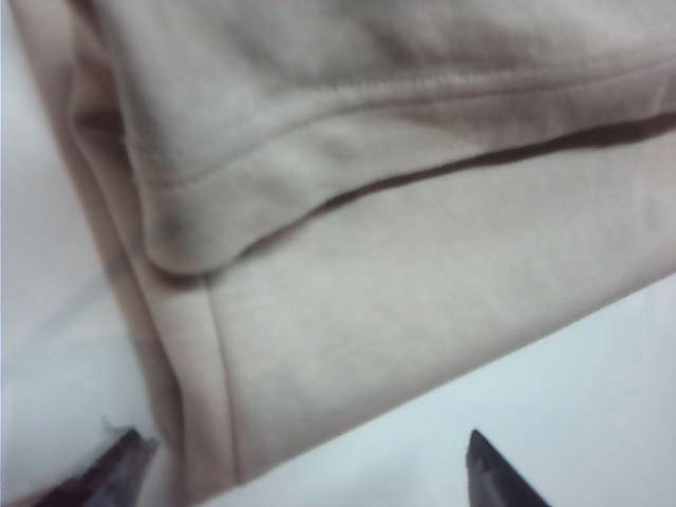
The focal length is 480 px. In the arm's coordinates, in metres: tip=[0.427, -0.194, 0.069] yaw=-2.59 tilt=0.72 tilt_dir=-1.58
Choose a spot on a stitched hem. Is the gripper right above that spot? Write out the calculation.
Stitched hem: pixel (201, 371)
Going straight down, the gripper lands at: (272, 423)
Error right in the image: about -0.017 m
Error up in the image: about 0.013 m
Image right, in the arm's axes = (cos(yaw), sin(yaw)) = (cos(-2.59), sin(-2.59)) = (-0.852, -0.524)
Image up, in the arm's axes = (-sin(yaw), cos(yaw)) = (0.524, -0.852)
Move = error right * image right + error up * image up = -0.017 * (-0.852, -0.524) + 0.013 * (0.524, -0.852) = (0.021, -0.002) m
Target = tip + move = (0.427, -0.194) + (0.021, -0.002) = (0.448, -0.196) m
Length of the move = sqrt(0.021^2 + (-0.002)^2) = 0.021 m
Lined up (within 0.02 m)? 0.021 >= 0.02, so no
